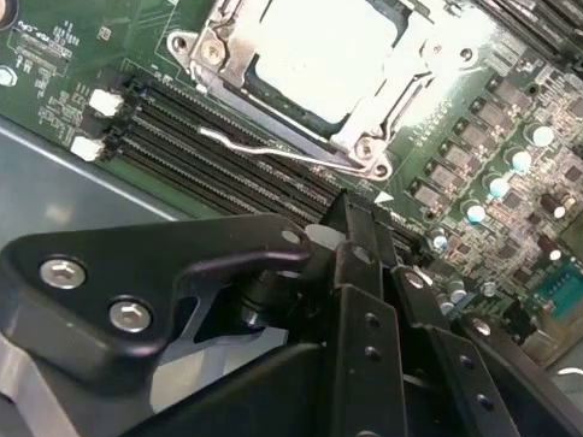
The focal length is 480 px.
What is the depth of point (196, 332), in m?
0.103
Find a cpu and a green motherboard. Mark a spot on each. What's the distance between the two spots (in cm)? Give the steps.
Cpu: pixel (324, 43), depth ≈ 17.5 cm
Green motherboard: pixel (51, 70), depth ≈ 18.5 cm
Offset across the image ≈ 10.7 cm
Depth offset = 18.5 - 17.5 = 1.0 cm
Total distance = √(offset across the image² + depth offset²) = √(10.7² + 1.0²) = 10.7 cm
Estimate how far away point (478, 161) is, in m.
0.205
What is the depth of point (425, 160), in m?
0.206
